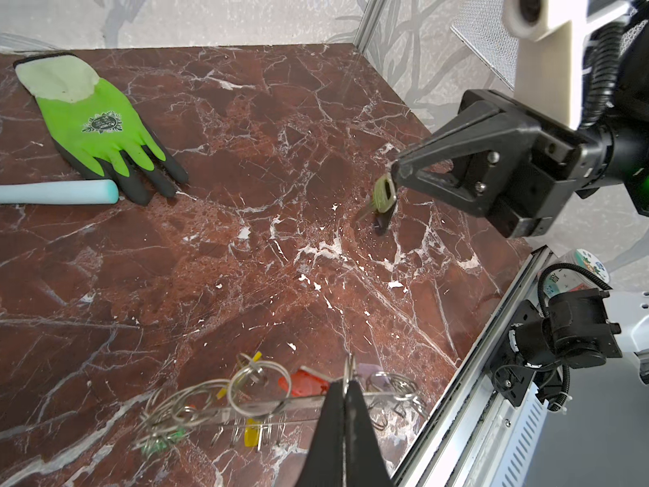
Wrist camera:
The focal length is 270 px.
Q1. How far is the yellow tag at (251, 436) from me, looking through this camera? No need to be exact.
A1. Around 289 mm

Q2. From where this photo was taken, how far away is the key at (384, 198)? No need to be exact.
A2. Around 195 mm

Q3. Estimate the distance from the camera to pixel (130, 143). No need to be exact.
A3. Around 375 mm

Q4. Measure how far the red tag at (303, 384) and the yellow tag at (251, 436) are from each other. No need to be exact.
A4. Around 70 mm

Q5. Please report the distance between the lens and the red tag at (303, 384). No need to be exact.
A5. Around 328 mm

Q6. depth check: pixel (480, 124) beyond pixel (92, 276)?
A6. No

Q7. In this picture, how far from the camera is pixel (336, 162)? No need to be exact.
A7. Around 522 mm

